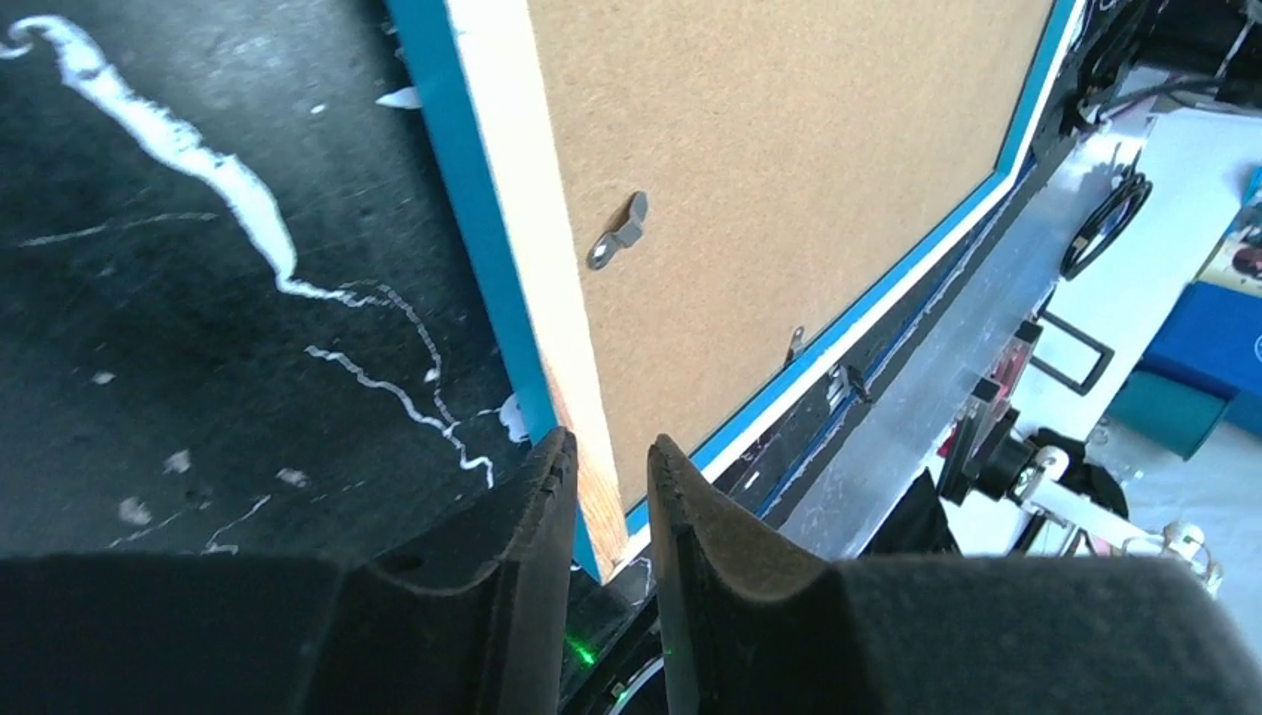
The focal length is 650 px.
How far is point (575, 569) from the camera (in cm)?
25.9
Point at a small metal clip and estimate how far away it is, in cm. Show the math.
Pixel: (619, 239)
Edges: (596, 268), (648, 201)
Apparent size = √((648 − 596)² + (268 − 201)²) = 85 px
Actual size ≈ 2.1 cm
Distance from the camera = focal length × actual size ÷ apparent size = 650 × 2.1 ÷ 85 = 16.1 cm
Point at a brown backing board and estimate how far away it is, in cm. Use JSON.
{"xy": [799, 119], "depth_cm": 19.5}
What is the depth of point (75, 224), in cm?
9.1
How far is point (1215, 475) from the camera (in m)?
2.191
